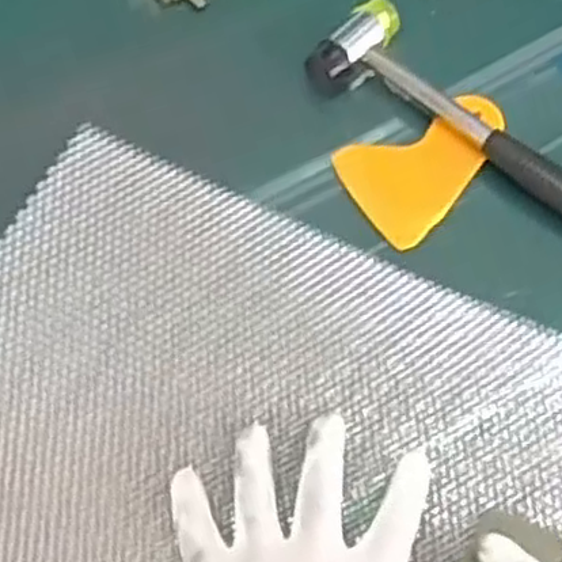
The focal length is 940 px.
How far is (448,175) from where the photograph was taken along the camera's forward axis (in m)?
0.524

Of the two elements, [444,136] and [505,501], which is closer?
[505,501]

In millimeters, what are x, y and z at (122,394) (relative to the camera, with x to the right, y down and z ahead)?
(-79, 57, 470)

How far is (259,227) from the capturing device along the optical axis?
1.679ft

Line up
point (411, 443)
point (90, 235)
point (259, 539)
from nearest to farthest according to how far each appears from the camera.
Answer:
point (259, 539) < point (411, 443) < point (90, 235)

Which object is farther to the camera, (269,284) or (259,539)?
(269,284)

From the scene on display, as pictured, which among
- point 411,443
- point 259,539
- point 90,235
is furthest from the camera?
point 90,235

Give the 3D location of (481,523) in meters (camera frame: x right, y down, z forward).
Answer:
(0.096, 0.116, 0.433)

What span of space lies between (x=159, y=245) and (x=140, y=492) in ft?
0.432

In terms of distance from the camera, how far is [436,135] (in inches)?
21.10

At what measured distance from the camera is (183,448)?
0.459m

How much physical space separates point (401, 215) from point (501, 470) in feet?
0.496

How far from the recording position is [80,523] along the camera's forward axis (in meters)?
0.448

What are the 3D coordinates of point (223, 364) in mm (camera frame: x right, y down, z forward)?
(-29, 43, 478)

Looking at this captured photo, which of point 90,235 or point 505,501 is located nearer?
point 505,501

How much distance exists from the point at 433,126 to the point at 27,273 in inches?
9.30

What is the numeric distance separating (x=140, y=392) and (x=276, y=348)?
72mm

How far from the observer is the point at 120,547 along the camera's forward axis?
442mm

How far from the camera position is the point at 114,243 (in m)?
0.504

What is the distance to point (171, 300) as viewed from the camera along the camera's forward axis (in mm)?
492

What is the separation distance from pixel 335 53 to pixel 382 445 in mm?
226

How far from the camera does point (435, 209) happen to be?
516 millimetres

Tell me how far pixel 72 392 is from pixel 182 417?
5.6cm
